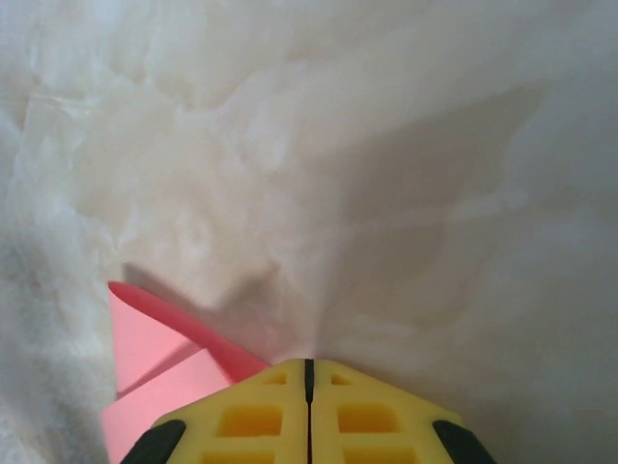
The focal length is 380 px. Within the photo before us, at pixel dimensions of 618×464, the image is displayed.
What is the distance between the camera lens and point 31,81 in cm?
15.0

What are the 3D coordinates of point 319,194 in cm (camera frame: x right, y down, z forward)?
(0.2, -0.9, 8.6)

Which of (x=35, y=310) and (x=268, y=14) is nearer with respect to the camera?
(x=268, y=14)

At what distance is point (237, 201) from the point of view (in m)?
0.101

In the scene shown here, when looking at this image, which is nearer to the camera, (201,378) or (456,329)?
(456,329)

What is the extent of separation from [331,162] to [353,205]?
0.010m

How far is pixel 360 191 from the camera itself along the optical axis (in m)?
0.080

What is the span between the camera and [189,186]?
11.0cm

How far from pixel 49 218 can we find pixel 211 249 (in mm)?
104

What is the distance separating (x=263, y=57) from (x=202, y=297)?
0.230 feet

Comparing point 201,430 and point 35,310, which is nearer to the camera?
point 201,430

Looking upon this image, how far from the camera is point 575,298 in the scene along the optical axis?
0.062m

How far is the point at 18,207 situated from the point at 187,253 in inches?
4.91

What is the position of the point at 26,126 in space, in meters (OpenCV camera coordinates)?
(-0.121, -0.047, 0.161)

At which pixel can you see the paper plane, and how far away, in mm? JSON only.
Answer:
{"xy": [155, 388], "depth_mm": 137}

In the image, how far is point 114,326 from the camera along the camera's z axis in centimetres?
14.4

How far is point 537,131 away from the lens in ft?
0.199

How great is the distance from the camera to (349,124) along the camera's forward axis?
79 millimetres
